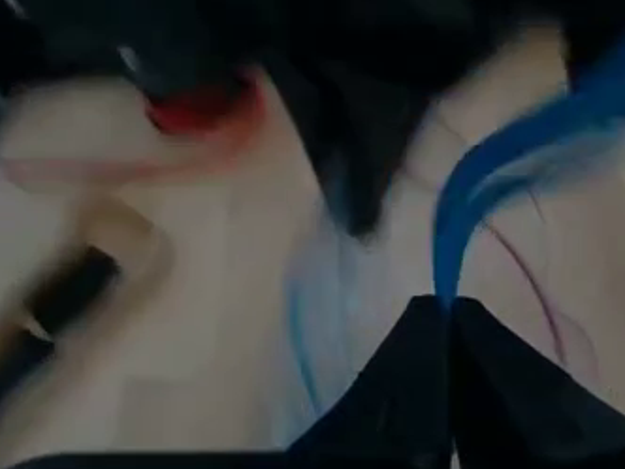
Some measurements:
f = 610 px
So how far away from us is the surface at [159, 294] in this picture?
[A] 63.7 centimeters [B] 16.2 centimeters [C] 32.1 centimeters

[C] 32.1 centimeters

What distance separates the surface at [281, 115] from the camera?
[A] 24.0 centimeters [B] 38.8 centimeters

[B] 38.8 centimeters

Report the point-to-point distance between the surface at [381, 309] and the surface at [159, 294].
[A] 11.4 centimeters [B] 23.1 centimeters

[A] 11.4 centimeters

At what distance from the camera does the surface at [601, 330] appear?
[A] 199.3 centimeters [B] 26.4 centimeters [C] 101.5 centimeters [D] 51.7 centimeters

[B] 26.4 centimeters

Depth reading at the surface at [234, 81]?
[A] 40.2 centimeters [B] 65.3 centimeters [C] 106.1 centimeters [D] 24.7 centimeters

[A] 40.2 centimeters

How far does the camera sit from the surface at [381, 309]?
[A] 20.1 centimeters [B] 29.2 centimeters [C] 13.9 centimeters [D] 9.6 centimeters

[B] 29.2 centimeters

